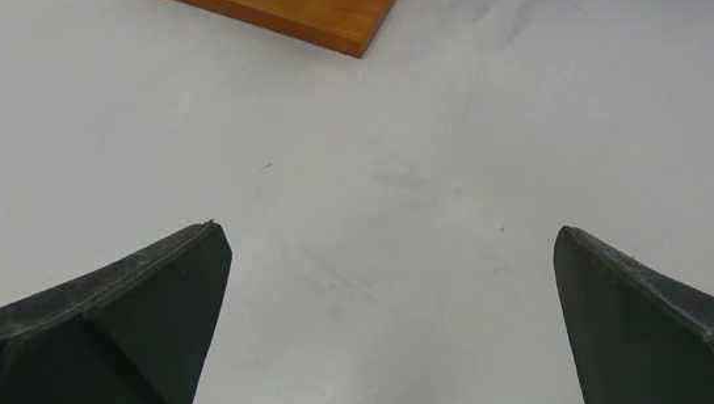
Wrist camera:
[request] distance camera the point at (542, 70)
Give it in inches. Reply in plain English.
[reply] From the viewpoint of this photo, the point at (542, 70) is 17.8 in away.
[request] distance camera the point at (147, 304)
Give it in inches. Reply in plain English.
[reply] From the viewpoint of this photo, the point at (147, 304) is 4.4 in away.
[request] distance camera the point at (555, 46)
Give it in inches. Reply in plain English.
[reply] From the viewpoint of this photo, the point at (555, 46) is 18.2 in away.
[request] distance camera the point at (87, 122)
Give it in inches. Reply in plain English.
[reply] From the viewpoint of this photo, the point at (87, 122) is 17.1 in away.
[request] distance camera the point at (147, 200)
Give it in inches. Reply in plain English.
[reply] From the viewpoint of this photo, the point at (147, 200) is 15.8 in away.
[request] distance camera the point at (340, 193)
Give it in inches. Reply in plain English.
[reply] From the viewpoint of this photo, the point at (340, 193) is 15.7 in away.
